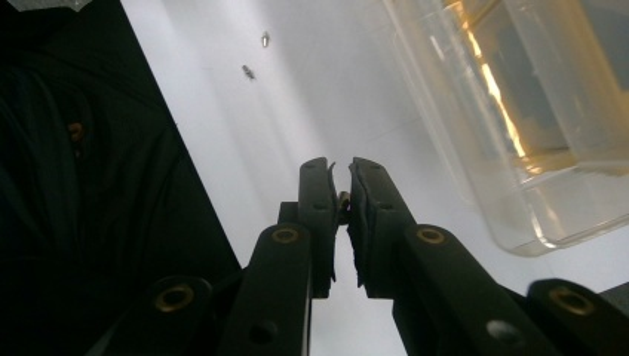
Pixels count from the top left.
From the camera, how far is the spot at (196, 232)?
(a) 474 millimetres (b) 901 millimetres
(a) 474 millimetres
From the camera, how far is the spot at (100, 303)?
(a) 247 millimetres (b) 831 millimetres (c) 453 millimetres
(c) 453 millimetres
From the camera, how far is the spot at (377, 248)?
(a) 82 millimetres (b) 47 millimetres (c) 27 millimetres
(a) 82 millimetres
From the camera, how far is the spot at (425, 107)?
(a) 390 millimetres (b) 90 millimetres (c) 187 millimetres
(a) 390 millimetres
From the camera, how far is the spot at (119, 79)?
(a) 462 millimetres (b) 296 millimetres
(a) 462 millimetres
